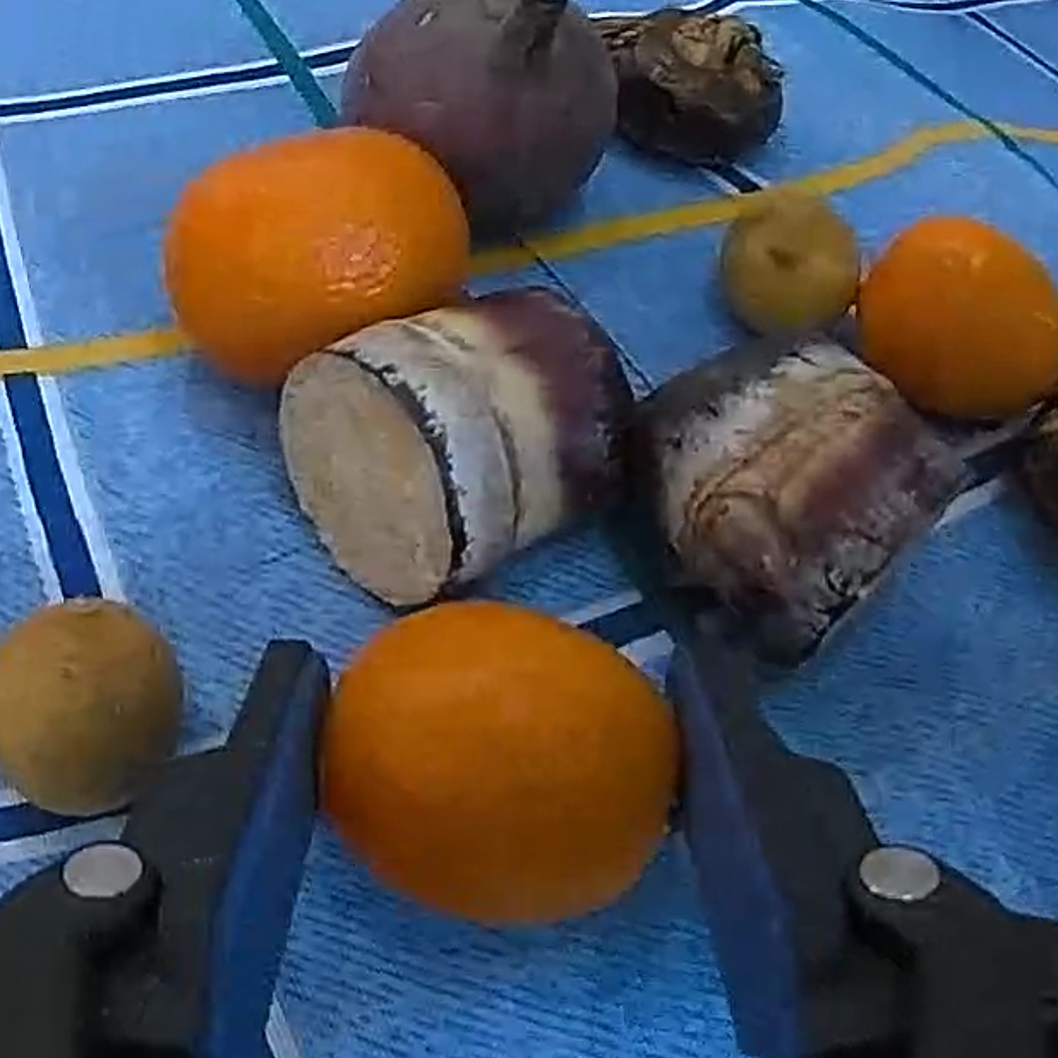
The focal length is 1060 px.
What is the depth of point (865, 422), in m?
0.130
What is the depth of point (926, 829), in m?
0.126
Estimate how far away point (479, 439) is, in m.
0.128
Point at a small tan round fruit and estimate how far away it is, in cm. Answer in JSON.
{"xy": [83, 685], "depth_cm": 11.3}
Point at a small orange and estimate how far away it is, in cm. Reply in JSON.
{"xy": [492, 762], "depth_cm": 9.9}
